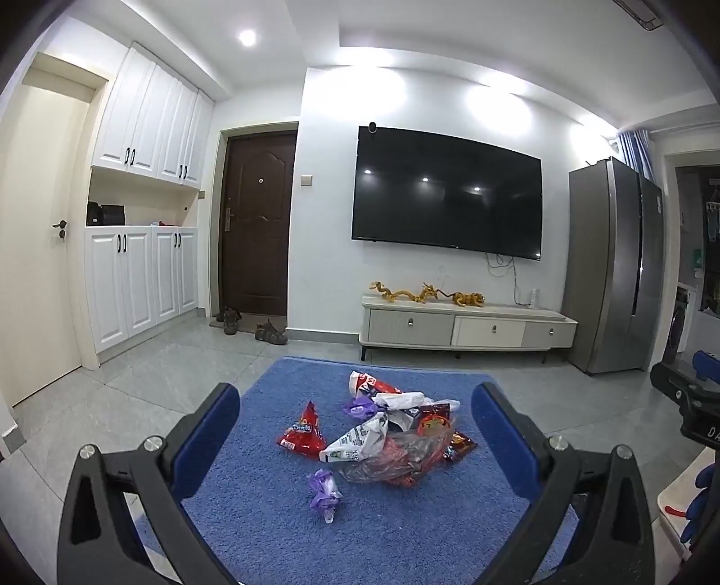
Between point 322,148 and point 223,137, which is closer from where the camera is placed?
point 322,148

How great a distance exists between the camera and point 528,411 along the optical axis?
1.213 m

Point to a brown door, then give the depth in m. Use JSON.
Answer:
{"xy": [256, 221], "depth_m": 2.615}

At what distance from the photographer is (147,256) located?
68.31 inches

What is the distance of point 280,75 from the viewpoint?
6.381 ft

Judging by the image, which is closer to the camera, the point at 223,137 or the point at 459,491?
the point at 459,491

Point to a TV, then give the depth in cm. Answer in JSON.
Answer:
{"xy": [447, 193], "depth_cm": 182.4}

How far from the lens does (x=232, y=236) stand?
2.661m

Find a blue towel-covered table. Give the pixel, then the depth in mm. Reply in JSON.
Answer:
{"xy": [269, 530], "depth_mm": 235}

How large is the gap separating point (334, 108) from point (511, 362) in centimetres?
242.0

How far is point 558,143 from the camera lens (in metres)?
1.712

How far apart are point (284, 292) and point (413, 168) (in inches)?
66.81

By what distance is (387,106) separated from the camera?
1.762 meters

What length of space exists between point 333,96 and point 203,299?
7.569 feet

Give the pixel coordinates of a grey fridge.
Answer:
[612, 266]

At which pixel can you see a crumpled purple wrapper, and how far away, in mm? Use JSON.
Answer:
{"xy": [324, 492], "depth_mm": 286}

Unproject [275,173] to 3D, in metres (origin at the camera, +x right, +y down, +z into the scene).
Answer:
(-0.814, -1.323, 2.499)

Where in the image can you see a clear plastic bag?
(396, 463)

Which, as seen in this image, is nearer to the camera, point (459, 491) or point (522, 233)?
point (459, 491)

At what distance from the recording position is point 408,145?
1762mm

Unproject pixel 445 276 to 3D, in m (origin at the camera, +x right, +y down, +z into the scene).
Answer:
(0.681, -0.205, 2.012)

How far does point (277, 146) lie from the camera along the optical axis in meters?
2.432

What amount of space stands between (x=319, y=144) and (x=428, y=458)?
2.144 metres
